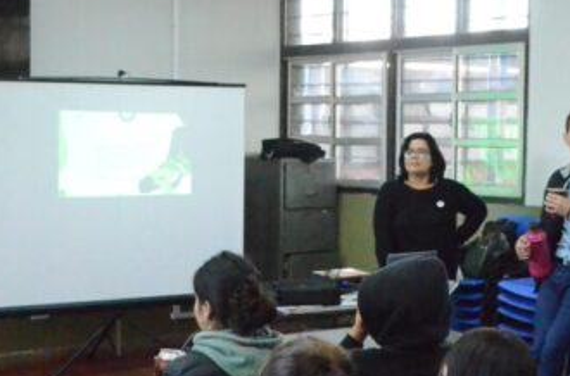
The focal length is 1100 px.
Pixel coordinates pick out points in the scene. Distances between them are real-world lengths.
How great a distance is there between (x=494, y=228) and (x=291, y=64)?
2847 millimetres

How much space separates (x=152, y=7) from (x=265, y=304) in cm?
523

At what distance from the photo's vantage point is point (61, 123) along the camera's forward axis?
6346mm

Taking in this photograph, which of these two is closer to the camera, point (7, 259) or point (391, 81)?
point (7, 259)

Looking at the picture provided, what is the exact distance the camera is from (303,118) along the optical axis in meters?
8.43

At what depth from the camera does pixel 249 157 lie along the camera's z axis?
8.14 metres

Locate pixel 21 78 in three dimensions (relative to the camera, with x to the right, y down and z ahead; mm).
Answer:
(-1495, -621, 6244)

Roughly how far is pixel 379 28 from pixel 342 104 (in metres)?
0.63

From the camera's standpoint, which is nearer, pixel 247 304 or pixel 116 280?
pixel 247 304

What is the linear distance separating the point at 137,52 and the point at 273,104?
1.30 meters

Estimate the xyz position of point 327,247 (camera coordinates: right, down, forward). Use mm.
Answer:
(298, 423, 7817)

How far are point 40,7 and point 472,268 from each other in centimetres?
327

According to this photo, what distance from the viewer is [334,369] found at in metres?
1.91

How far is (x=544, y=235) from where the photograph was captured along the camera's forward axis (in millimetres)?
5437

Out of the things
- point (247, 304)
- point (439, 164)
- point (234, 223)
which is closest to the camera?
point (247, 304)

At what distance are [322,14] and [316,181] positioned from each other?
1351 millimetres

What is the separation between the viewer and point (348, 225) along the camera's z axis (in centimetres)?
793

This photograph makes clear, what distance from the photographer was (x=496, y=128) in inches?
277

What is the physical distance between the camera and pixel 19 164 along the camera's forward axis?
6215mm

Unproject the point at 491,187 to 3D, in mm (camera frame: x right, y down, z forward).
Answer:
(1299, -2, 7036)

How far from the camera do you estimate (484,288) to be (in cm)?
618

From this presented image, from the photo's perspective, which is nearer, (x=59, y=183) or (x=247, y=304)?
(x=247, y=304)

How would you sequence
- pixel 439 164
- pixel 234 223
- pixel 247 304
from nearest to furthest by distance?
pixel 247 304
pixel 439 164
pixel 234 223
